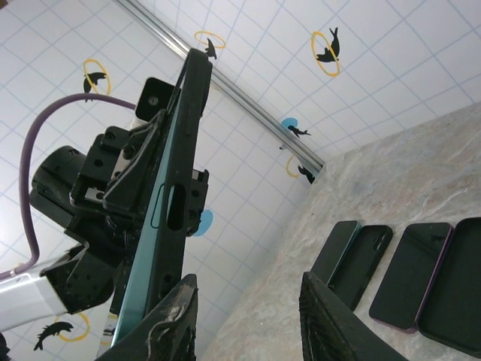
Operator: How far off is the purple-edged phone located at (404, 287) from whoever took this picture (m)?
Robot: It's 0.360 m away.
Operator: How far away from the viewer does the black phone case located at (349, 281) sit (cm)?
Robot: Close to 45.2 cm.
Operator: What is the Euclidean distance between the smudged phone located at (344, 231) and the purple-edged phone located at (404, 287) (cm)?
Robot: Looks like 19.1 cm.
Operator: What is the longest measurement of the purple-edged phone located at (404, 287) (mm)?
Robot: around 144 mm
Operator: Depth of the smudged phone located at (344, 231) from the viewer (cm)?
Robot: The depth is 54.7 cm.
